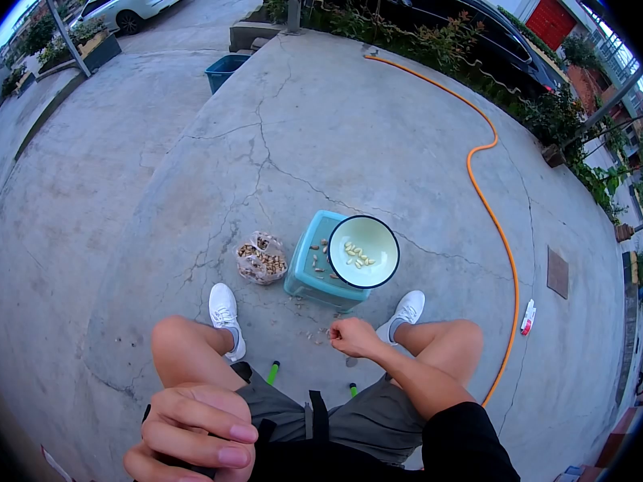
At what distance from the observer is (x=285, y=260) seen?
3.063ft

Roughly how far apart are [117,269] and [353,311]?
3.594ft

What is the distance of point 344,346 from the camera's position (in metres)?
0.48

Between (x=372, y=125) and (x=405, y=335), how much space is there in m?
1.07

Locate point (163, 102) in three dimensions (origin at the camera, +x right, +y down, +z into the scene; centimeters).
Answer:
(-156.4, -139.9, 182.0)

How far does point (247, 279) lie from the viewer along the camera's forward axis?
35.68 inches

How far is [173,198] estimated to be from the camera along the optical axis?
0.98 m

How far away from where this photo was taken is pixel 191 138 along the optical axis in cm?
108.6

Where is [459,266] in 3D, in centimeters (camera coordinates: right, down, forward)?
(66.6, 11.9, 105.8)

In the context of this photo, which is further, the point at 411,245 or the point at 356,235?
the point at 411,245

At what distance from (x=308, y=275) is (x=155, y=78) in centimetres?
322.2

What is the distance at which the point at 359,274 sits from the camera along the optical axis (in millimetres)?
625

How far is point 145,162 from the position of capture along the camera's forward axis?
5.003 feet

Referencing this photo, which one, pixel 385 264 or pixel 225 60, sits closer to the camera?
pixel 385 264

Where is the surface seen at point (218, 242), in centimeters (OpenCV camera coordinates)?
(-41.5, 0.7, 94.1)

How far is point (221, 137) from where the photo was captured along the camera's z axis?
1.10 metres

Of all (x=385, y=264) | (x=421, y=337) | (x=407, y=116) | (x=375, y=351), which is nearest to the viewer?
(x=375, y=351)

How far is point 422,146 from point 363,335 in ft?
3.80

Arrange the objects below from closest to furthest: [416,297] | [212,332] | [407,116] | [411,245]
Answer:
1. [212,332]
2. [416,297]
3. [411,245]
4. [407,116]

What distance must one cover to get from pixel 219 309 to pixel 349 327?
53.3 centimetres

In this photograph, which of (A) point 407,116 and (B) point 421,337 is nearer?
(B) point 421,337

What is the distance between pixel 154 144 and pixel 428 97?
2.18 m

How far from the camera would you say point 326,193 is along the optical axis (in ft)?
3.51
